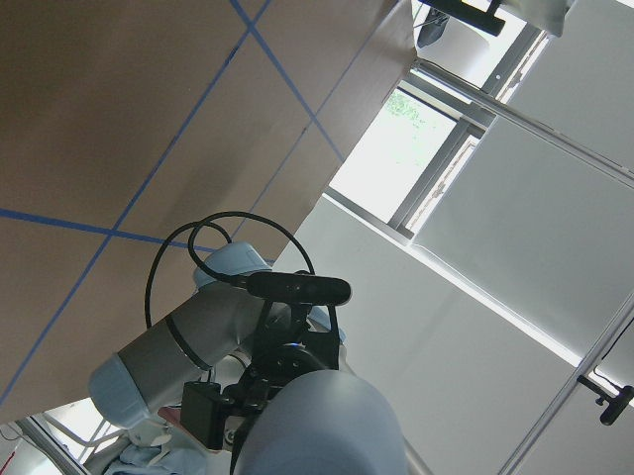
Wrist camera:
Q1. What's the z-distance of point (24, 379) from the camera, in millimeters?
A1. Looks like 782 mm.

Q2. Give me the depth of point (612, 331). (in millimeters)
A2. Looks like 1250 mm.

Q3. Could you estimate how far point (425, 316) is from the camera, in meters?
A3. 2.462 m.

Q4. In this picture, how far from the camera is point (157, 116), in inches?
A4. 26.6 in.

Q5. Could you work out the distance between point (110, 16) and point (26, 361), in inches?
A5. Looks like 22.5 in.

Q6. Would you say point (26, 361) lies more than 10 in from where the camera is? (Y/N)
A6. Y

